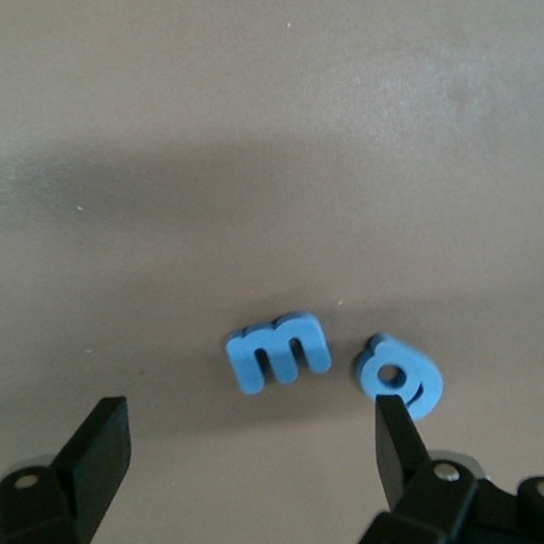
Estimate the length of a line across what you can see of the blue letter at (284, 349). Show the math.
True size ~ 3.7 cm
Endpoints: (232, 366), (324, 337)
Apparent size = sqrt((324 - 232)**2 + (366 - 337)**2) = 96 px
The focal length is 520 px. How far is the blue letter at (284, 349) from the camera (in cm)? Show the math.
Distance from the camera = focal length * true size / apparent size = 520 * 3.7 / 96 = 20.0 cm
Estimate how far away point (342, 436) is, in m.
0.212
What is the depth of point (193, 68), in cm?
19.0
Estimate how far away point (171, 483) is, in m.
0.216
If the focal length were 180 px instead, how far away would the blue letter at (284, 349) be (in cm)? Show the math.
Distance from the camera = focal length * true size / apparent size = 180 * 3.7 / 96 = 6.9 cm
